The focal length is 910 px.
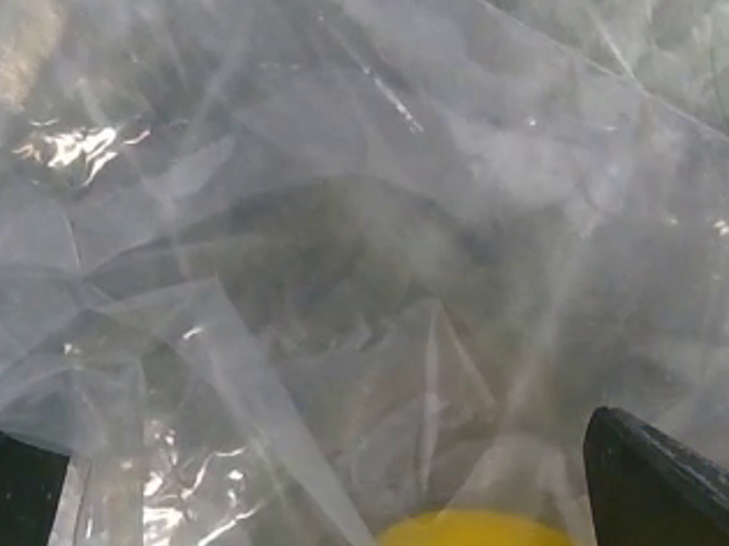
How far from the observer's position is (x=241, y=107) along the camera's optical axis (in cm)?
14.6

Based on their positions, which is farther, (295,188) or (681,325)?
(681,325)

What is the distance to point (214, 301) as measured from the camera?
153 millimetres

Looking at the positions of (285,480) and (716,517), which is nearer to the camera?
(716,517)

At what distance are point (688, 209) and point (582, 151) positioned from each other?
0.02 meters

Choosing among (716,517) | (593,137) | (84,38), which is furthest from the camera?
(593,137)

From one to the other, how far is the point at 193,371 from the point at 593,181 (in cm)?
7.8

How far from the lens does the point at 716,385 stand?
0.18 metres

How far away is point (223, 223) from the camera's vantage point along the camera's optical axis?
150mm

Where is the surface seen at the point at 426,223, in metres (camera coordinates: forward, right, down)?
(0.157, 0.011, -0.008)

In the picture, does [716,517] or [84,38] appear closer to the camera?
[716,517]

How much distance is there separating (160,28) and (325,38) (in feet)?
0.08

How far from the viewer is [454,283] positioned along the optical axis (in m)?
0.16

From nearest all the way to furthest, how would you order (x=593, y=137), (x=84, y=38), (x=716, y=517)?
(x=716, y=517), (x=84, y=38), (x=593, y=137)

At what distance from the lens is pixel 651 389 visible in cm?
17.4

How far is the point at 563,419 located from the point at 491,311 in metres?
0.03

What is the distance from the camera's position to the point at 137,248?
0.486ft

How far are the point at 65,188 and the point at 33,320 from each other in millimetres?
22

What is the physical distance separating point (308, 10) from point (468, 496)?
9.1 cm

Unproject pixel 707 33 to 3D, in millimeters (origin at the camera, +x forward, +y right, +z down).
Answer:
(158, 59, -41)

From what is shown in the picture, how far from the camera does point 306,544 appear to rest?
0.16 meters

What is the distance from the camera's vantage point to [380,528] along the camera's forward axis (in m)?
0.17

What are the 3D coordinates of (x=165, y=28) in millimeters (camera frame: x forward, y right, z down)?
(141, -31, -37)
